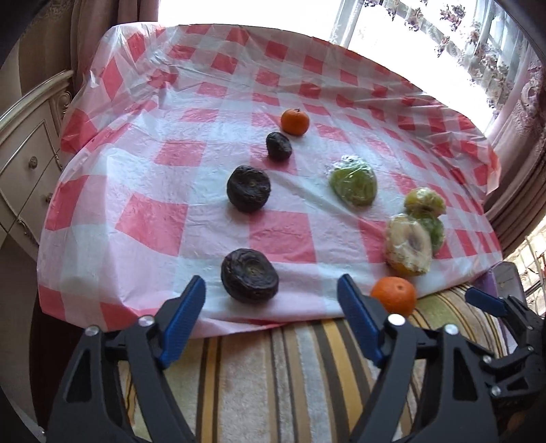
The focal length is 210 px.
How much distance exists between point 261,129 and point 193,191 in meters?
0.157

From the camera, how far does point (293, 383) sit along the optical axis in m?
0.103

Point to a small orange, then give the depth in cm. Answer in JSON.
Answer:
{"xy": [295, 122], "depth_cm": 27.9}

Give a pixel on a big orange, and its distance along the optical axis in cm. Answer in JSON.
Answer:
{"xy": [393, 295], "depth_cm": 13.5}

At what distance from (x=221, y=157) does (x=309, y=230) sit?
5.17 inches

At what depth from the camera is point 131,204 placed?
0.151 m

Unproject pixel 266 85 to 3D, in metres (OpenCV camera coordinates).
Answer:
(-0.013, -0.328, 0.417)

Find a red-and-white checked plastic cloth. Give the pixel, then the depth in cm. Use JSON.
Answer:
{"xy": [154, 225], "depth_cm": 15.7}

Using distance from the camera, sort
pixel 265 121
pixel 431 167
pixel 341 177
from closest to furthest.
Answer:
pixel 341 177
pixel 265 121
pixel 431 167

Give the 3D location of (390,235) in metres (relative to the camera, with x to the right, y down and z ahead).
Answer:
(0.110, 0.010, 0.172)

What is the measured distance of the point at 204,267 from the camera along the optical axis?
151 millimetres

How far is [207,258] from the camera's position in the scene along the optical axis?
157 millimetres

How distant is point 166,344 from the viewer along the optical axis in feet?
0.198

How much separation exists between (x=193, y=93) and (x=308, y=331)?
1.375ft

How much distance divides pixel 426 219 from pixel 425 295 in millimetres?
91

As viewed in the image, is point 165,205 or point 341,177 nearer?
point 165,205

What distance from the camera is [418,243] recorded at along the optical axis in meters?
0.171

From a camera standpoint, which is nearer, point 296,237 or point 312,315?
point 312,315

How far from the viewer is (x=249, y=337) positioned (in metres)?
0.126

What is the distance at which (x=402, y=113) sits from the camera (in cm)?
50.7
